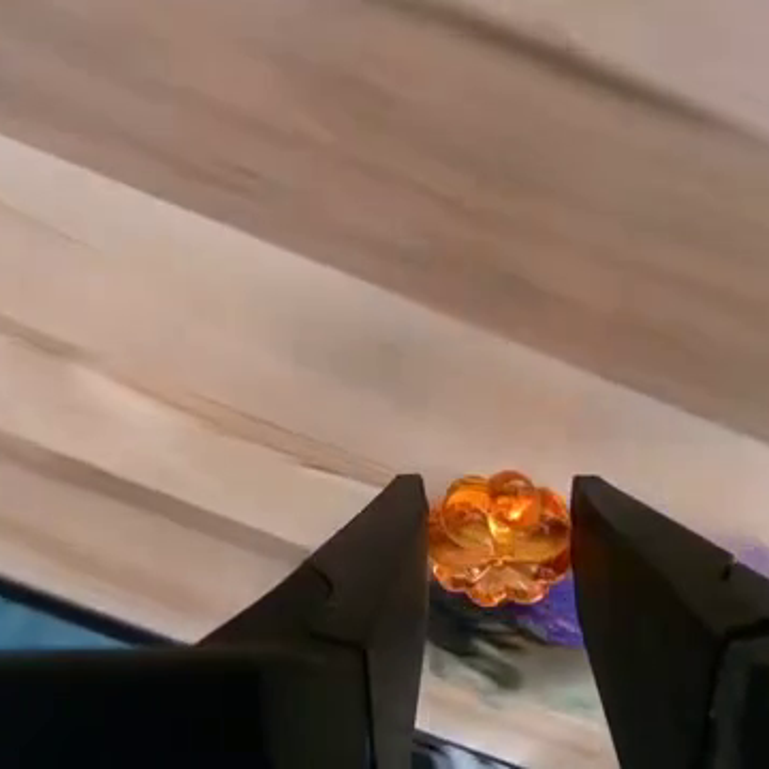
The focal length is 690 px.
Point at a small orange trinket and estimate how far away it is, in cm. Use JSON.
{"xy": [498, 520], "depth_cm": 10.8}
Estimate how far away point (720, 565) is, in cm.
7.4
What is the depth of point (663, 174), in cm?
8.4
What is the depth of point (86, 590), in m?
0.229
